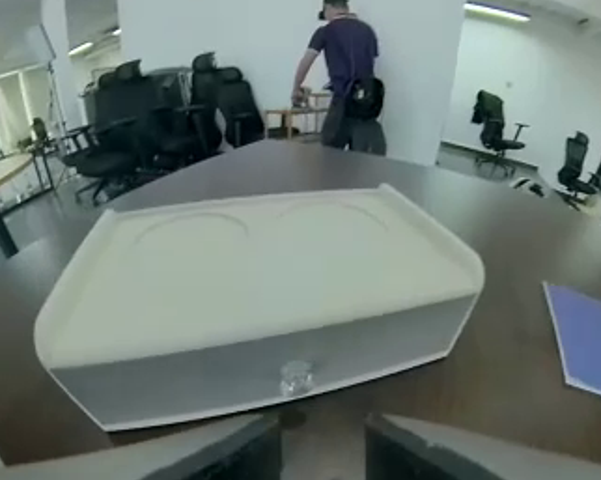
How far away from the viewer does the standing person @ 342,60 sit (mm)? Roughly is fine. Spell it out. one thousand seven hundred sixty-seven millimetres
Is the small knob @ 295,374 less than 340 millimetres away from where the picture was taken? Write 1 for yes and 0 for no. 1
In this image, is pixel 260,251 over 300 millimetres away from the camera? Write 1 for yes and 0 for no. 0
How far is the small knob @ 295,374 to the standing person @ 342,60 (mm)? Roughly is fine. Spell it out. two thousand ninety-six millimetres
